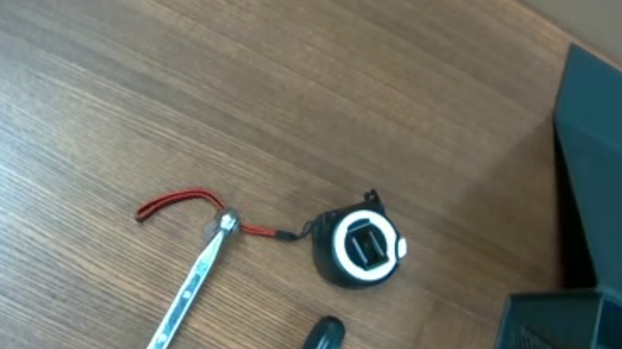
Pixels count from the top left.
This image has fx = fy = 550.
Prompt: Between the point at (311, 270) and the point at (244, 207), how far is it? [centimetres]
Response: 6.3

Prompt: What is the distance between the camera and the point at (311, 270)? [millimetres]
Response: 384

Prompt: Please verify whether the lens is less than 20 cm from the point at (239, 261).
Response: nope

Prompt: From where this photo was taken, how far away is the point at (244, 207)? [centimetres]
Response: 37.7

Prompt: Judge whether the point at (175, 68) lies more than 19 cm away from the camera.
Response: yep

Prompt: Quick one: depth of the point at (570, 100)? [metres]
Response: 0.503

